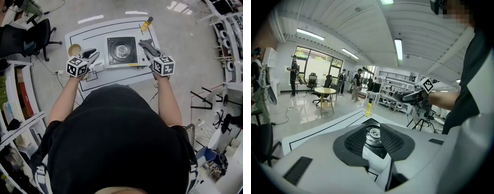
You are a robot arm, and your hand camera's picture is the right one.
I'm wondering how far point x=389, y=49 is from the burner at pixel x=374, y=133.
Answer: 3.28 m
Less than 2 m between the lens and point x=368, y=53?
Answer: no
Of point x=340, y=51 and the burner at pixel x=374, y=133, which lies nearer to the camera?
Answer: the burner at pixel x=374, y=133
Less than 6 m between the lens and point x=409, y=63?
Answer: yes
Which has more distance from the camera: point x=396, y=62 or point x=389, y=49?
Answer: point x=396, y=62
